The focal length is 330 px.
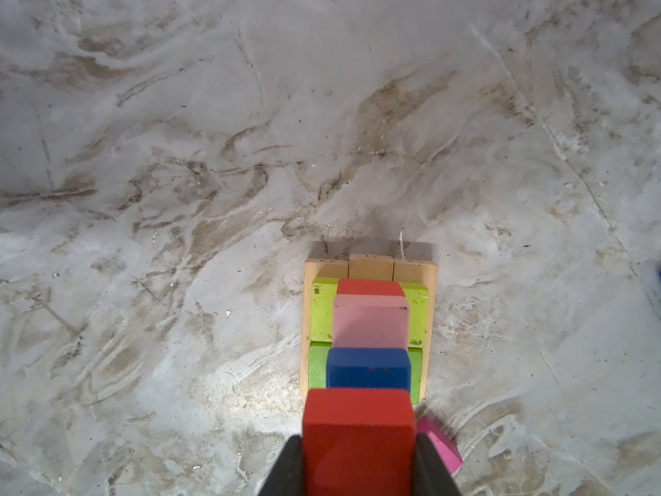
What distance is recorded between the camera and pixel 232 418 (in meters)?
0.21

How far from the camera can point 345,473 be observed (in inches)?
3.32

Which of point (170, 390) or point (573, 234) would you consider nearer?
point (573, 234)

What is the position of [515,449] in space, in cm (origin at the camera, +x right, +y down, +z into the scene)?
(12.0, 12.2, 20.2)

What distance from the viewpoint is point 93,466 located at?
0.23 metres

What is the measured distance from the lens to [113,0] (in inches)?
7.63

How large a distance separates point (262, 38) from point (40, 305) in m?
0.20

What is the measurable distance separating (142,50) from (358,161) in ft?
0.42

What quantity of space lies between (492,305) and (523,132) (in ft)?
0.31

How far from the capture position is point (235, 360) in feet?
0.69

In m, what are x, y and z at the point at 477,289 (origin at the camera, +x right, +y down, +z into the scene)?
(0.089, 0.023, 0.194)

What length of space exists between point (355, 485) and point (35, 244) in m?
0.23

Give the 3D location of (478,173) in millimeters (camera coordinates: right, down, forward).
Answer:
(85, -40, 187)

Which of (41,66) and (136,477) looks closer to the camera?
(41,66)

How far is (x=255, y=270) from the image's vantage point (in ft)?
0.67

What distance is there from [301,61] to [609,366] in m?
0.25

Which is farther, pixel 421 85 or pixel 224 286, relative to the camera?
pixel 224 286

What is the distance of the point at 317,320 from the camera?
0.565 feet

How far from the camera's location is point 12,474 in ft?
0.76

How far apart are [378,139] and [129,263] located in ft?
0.53

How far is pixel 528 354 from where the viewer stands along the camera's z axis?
0.20 m
